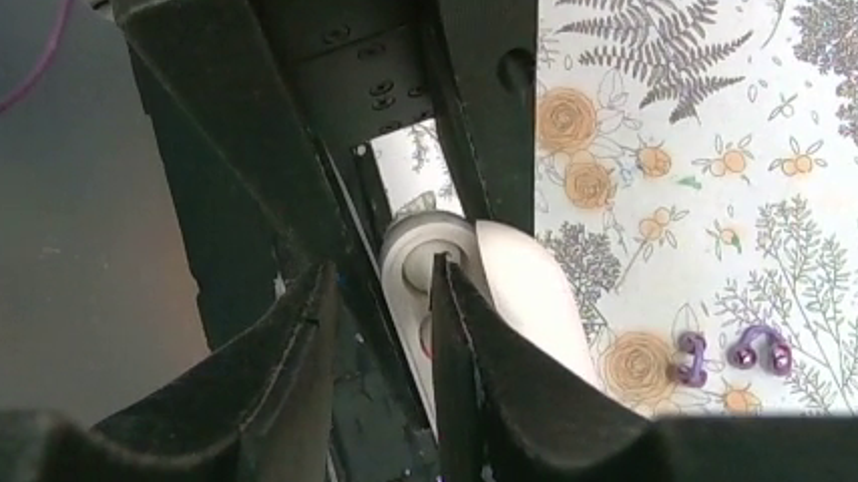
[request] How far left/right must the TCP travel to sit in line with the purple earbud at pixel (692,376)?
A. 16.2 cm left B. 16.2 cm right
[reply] B
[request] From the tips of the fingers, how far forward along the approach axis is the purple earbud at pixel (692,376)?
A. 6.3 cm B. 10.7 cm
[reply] B
